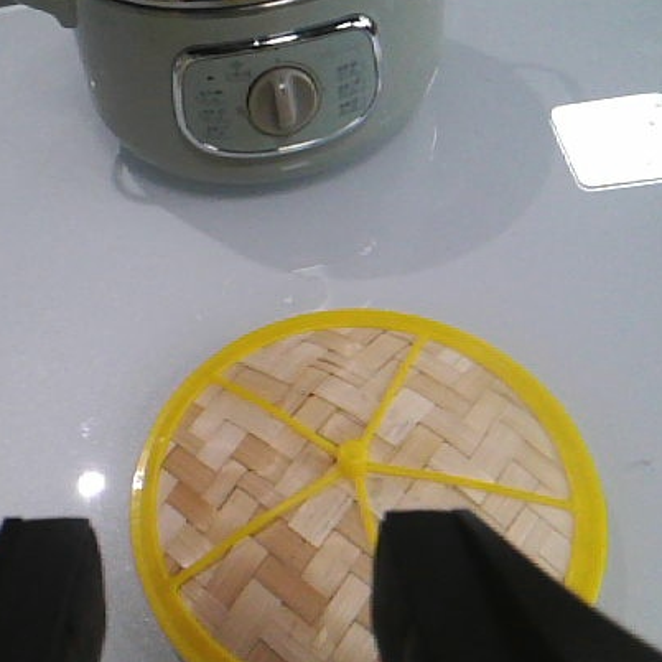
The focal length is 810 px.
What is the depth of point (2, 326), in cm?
51.6
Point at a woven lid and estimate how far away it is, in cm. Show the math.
Pixel: (338, 419)
Endpoints: (175, 644), (536, 381)
Size in the image = √((536 - 175)² + (644 - 381)²) = 447 px
True size ≈ 22.1 cm
Distance from the camera = focal length × true size / size in the image = 810 × 22.1 / 447 = 40.0 cm
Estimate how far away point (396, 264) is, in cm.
50.3
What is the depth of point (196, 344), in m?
0.49
